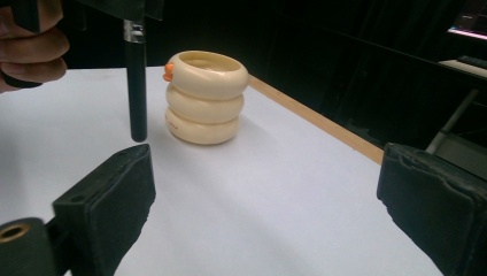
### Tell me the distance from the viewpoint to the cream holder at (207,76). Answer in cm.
27.6 cm

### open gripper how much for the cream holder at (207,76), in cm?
9.7 cm

